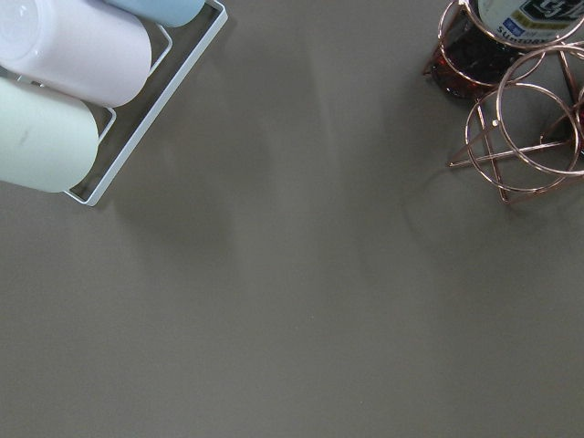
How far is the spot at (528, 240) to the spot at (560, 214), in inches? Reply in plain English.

The spot at (528, 240) and the spot at (560, 214) sit about 1.5 inches from each other.

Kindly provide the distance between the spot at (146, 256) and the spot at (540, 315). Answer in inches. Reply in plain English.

The segment joining the spot at (146, 256) and the spot at (540, 315) has a length of 14.0 inches.

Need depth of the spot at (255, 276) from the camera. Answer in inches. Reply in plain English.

The spot at (255, 276) has a depth from the camera of 15.2 inches.

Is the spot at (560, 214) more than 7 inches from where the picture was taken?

yep

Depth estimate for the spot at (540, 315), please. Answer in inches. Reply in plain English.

The camera is separated from the spot at (540, 315) by 14.5 inches.

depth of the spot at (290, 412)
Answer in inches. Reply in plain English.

The distance from the camera to the spot at (290, 412) is 14.6 inches.

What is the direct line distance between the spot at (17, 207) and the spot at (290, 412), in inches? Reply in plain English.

Measured point to point, the spot at (17, 207) and the spot at (290, 412) are 12.7 inches apart.

